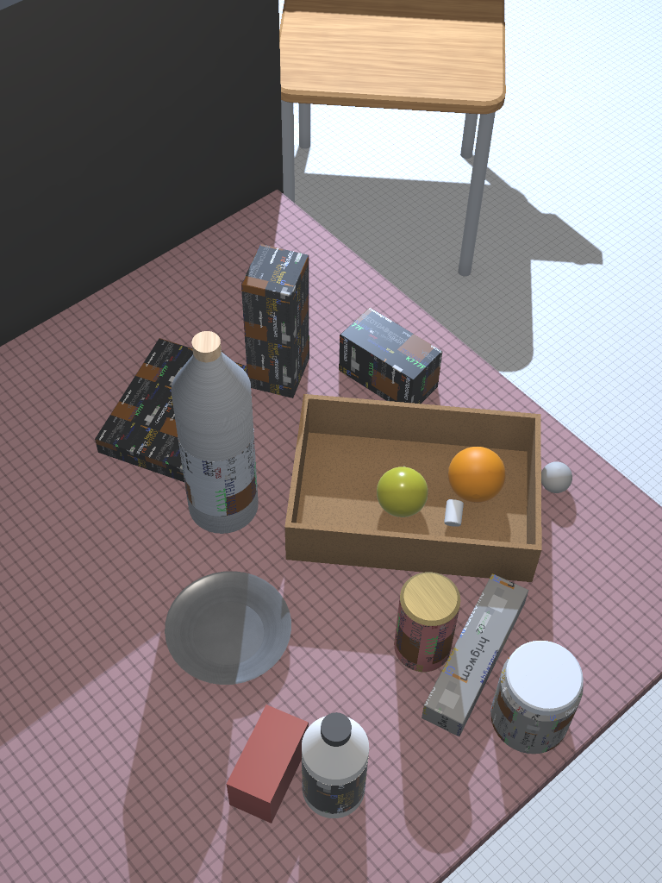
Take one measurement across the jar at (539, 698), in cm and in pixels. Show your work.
Physical size ≈ 8.4 cm
Edge pixels: (498, 682), (575, 712)
Apparent size = sqrt((575 - 498)^2 + (712 - 682)^2) = 83 px
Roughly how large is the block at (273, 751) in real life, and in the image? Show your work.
Physical size ≈ 11.2 cm
Edge pixels: (245, 812), (290, 715)
Apparent size = sqrt((290 - 245)^2 + (812 - 715)^2) = 107 px
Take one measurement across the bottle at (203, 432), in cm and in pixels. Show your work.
Physical size ≈ 8.4 cm
Edge pixels: (177, 434), (252, 429)
Apparent size = sqrt((252 - 177)^2 + (434 - 429)^2) = 75 px
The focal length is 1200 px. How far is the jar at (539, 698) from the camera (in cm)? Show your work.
Depth = focal length * physical size / apparent size = 1200 * 8.4 / 83 = 121.4 cm
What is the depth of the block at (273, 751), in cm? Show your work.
Depth = focal length * physical size / apparent size = 1200 * 11.2 / 107 = 125.6 cm
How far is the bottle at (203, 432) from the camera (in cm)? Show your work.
Depth = focal length * physical size / apparent size = 1200 * 8.4 / 75 = 134.4 cm
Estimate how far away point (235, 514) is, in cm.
146.4
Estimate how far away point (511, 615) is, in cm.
138.9
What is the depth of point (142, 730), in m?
1.338
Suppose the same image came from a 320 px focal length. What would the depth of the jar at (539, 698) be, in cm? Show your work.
Depth = focal length * physical size / apparent size = 320 * 8.4 / 83 = 32.4 cm
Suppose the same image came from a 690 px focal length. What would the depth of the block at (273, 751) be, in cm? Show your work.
Depth = focal length * physical size / apparent size = 690 * 11.2 / 107 = 72.2 cm
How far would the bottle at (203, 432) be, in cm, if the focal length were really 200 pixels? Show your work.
Depth = focal length * physical size / apparent size = 200 * 8.4 / 75 = 22.4 cm
